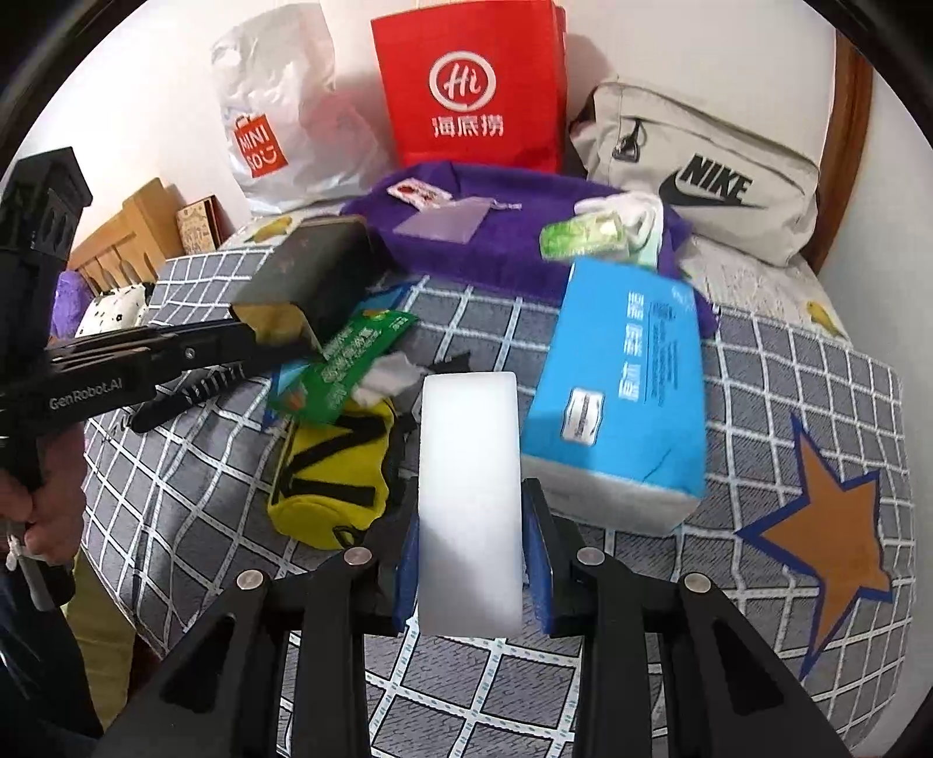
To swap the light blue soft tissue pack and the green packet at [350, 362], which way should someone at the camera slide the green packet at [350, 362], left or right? right
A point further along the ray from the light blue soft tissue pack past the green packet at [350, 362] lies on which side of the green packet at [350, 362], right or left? left
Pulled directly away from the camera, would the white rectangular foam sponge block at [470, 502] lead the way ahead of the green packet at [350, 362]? no
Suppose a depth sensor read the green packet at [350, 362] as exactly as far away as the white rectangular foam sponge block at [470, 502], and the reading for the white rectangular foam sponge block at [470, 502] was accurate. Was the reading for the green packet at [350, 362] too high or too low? too low
